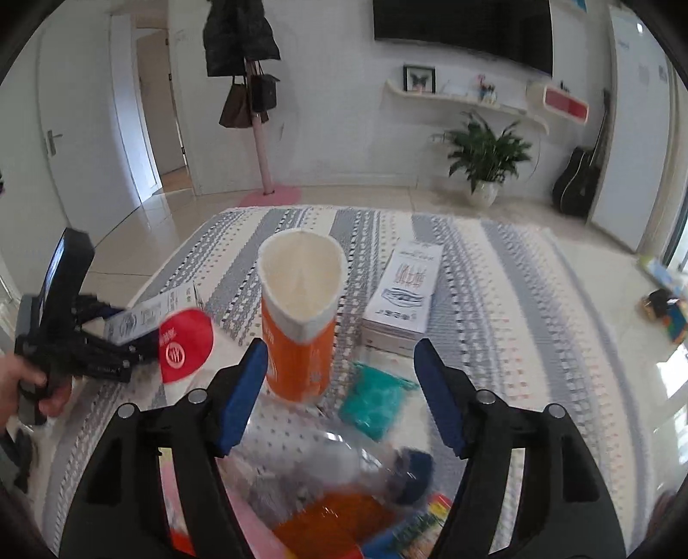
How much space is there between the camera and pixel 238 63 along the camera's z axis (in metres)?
0.86

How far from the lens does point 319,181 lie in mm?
1606

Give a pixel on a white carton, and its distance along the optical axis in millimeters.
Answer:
(406,296), 235 millimeters

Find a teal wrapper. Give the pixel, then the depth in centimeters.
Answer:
(376, 401), 17.7 centimeters

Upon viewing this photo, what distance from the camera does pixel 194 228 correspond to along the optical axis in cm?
132.3

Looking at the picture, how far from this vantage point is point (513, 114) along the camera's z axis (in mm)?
1058

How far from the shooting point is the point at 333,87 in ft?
3.96

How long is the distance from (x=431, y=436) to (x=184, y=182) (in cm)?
271.6

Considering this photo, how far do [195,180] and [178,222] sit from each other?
45.1cm

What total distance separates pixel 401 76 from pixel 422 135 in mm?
379

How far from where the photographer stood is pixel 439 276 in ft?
1.01

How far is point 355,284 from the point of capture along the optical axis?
1.005 feet

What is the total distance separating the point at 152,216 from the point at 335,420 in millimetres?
2066

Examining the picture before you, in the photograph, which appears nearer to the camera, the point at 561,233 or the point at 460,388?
the point at 460,388

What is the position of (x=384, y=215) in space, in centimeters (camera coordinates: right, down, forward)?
(6.8, -10.6, 42.4)

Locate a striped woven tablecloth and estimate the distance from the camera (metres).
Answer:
[494, 301], 0.271 metres

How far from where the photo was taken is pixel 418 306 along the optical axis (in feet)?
0.73

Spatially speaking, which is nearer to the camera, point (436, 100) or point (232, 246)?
point (232, 246)

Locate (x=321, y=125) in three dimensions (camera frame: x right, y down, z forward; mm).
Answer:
(-128, -904, 1371)

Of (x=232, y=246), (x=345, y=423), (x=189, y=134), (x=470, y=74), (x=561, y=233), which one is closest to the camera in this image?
(x=345, y=423)

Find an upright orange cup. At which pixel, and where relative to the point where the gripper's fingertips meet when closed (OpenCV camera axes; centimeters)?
(301, 327), offset (-1.9, -1.5, -1.5)
